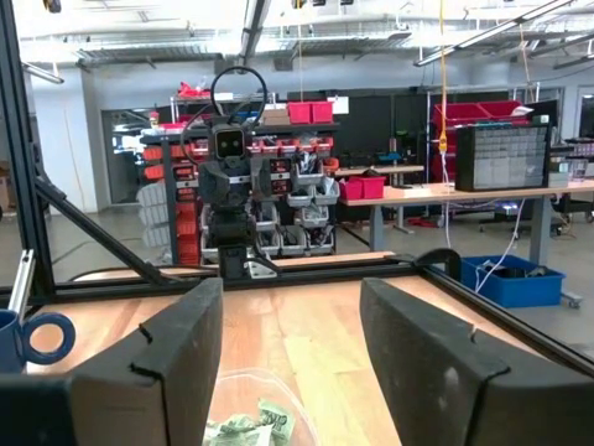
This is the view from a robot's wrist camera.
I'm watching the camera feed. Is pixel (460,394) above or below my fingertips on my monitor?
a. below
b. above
a
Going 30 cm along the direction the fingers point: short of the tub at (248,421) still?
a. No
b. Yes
a
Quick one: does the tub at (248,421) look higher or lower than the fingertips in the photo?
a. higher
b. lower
b
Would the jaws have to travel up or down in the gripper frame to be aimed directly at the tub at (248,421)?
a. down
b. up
a
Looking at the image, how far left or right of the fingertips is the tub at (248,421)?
Left: 15 mm
